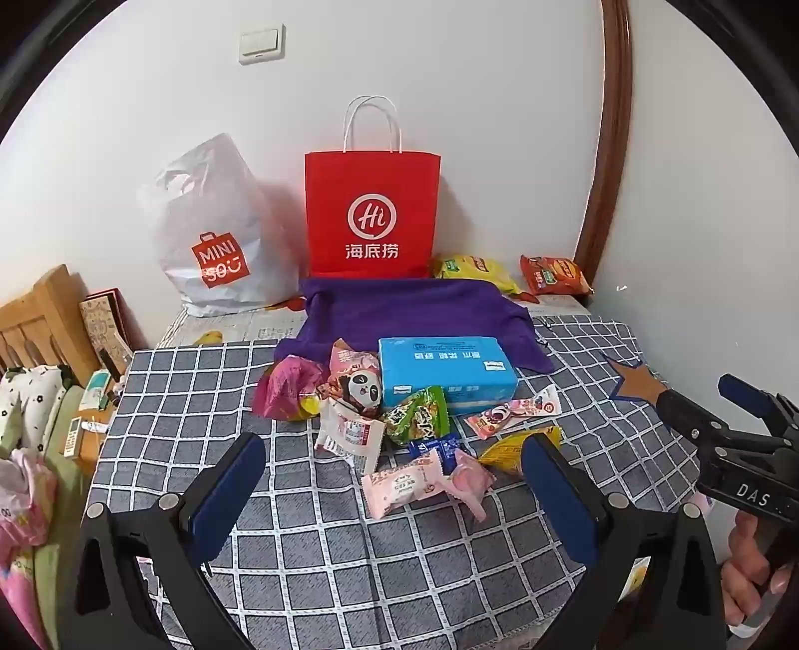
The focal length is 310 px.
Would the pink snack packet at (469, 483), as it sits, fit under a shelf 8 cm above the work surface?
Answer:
yes
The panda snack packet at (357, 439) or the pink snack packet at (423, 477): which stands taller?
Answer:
the panda snack packet
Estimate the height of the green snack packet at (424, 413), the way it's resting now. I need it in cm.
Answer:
4.7 cm
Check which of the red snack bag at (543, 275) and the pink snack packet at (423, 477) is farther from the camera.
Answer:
the red snack bag
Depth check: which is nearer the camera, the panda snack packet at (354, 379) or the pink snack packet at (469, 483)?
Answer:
the pink snack packet
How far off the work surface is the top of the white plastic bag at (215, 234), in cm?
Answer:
28.3 cm
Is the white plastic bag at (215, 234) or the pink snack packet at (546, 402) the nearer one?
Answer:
the pink snack packet
